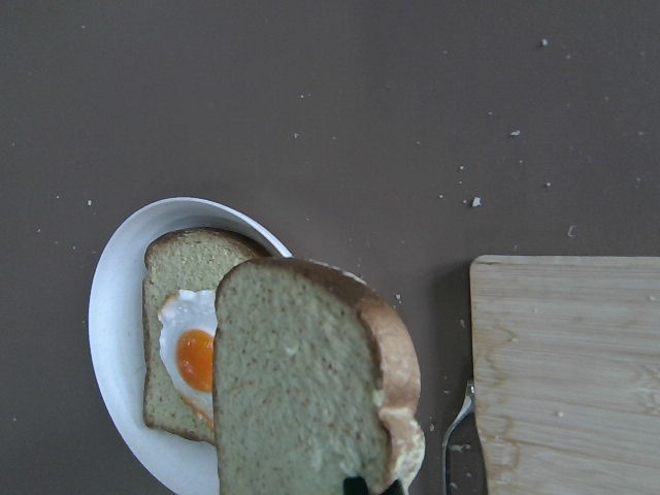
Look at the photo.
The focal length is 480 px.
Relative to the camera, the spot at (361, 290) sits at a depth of 13.1 cm.
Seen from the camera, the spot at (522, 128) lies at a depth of 22.3 cm.
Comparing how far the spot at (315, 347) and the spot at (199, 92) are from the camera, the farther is the spot at (199, 92).
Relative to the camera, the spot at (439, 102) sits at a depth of 23.9 cm.
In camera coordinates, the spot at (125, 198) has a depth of 35.4 cm.
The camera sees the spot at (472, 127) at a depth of 23.3 cm.
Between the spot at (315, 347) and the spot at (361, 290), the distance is 2.1 cm.
